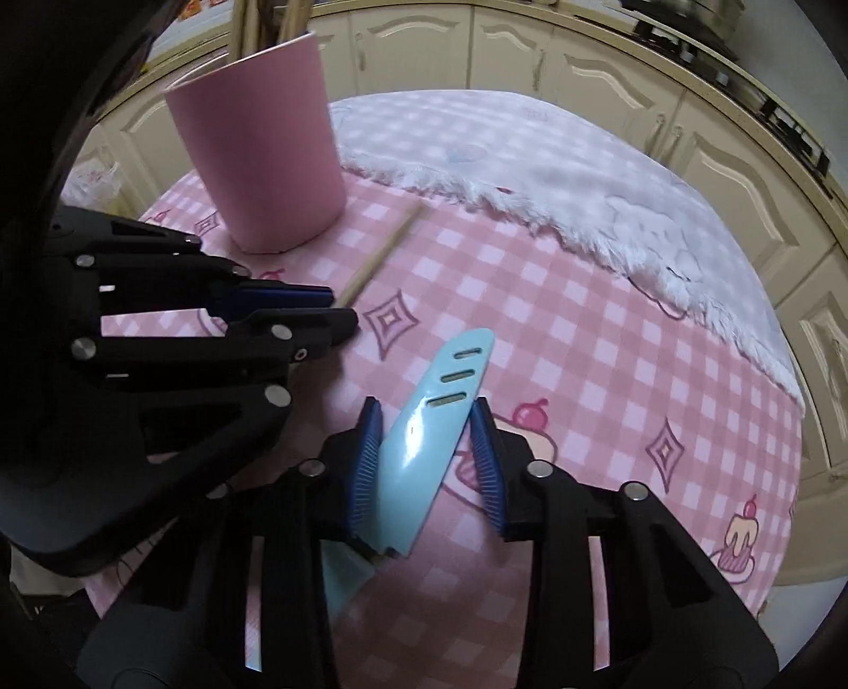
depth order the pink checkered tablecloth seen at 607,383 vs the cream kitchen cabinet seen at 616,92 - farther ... The cream kitchen cabinet
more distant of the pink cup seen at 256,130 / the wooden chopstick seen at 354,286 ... The wooden chopstick
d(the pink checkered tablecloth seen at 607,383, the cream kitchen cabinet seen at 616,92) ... 30.1 inches
